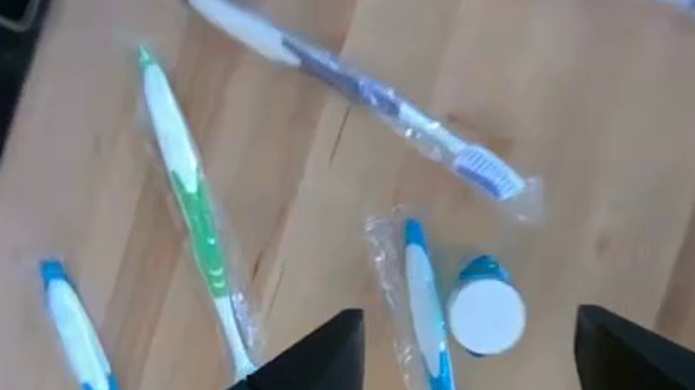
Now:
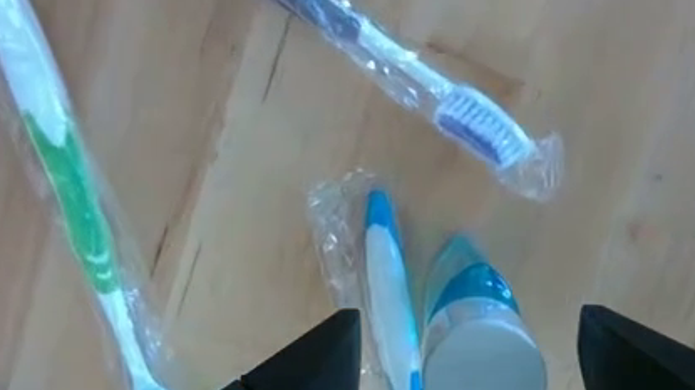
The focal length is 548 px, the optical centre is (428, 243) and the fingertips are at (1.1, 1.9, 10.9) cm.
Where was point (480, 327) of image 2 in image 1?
[479, 288]
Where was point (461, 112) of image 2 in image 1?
[471, 163]
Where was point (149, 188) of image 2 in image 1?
[252, 221]
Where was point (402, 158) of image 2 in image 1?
[431, 196]
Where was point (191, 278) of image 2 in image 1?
[279, 287]
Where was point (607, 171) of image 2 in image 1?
[578, 201]
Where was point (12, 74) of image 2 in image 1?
[164, 146]
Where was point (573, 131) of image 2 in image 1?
[553, 173]
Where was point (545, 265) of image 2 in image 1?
[538, 270]
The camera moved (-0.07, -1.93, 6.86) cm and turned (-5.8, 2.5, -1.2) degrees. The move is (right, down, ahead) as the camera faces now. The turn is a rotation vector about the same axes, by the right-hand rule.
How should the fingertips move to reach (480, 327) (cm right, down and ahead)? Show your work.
In image 1: (479, 288)
Lens distortion: small
Without the rotation = (479, 288) rotated by (5.8, -2.5, 1.2) degrees = (454, 233)
Parallax in y = 233 − 327 = -94 px
Pixels from centre = 233 − 243 = -10 px
Depth = (focal length × move down − pixels from centre × move ahead) / parallax = (548 × (-1.93) − (-10) × 6.86) / (-94) = (-1057.64 − (-68.6)) / (-94) = -989.04 / (-94) = 10.5 cm
Right of the camera = (x − centre x) × depth / focal length = (480 − 428) × 10.5 / 548 = 1.0 cm
Down from the camera = (y − centre y) × depth / focal length = (327 − 243) × 10.5 / 548 = 1.6 cm
Offset = (right, down, depth) − fingertips = (1.0, 1.6, 10.5) − (1.1, 1.9, 10.9) = (-0.1, -0.3, -0.4) cm
Would the fingertips close on that exact spot? yes
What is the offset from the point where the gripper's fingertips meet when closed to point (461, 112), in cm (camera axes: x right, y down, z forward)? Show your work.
In image 1: (471, 163)
Lens distortion: small
Without the rotation = (471, 163) rotated by (5.8, -2.5, 1.2) degrees = (450, 106)
Parallax in x = 450 − 461 = -11 px
Pixels from centre = 450 − 428 = 22 px
Depth = (focal length × move right − pixels from centre × move ahead) / parallax = (548 × (-0.07) − 22 × 6.86) / (-11) = (-38.36 − 150.92) / (-11) = -189.28 / (-11) = 17.2 cm
Right of the camera = (x − centre x) × depth / focal length = (461 − 428) × 17.2 / 548 = 1.0 cm
Down from the camera = (y − centre y) × depth / focal length = (112 − 243) × 17.2 / 548 = -4.1 cm
Offset = (right, down, depth) − fingertips = (1.0, -4.1, 17.2) − (1.1, 1.9, 10.9) = (-0.1, -6.0, 6.3) cm
Would the fingertips close on that exact spot? no
